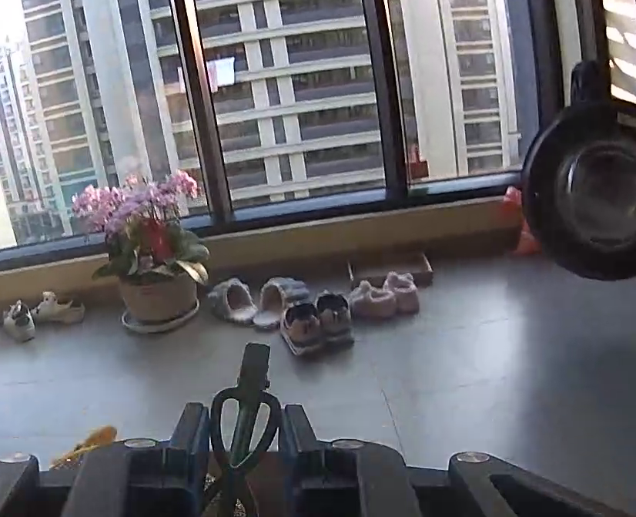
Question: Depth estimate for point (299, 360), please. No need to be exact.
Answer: Roughly 1.6 m.

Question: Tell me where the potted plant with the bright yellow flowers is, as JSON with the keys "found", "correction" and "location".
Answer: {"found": false, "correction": "The potted plant's flowers are pink and purple, not bright yellow.", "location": "on the floor by the window, to the left of the fluffy slippers"}

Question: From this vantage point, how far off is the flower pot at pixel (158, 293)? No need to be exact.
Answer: Roughly 1.8 m.

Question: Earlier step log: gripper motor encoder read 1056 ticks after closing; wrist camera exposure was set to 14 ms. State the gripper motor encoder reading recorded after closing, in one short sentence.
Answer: The gripper motor encoder read 1056 ticks after closing.

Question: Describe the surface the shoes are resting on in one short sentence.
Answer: The shoes are on a smooth grey floor that looks tiled.

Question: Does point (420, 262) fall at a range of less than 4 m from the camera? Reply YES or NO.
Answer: YES.

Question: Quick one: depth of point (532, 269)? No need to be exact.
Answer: Roughly 1.9 m.

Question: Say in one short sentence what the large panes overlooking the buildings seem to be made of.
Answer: The panes seem to be made of clear glass.

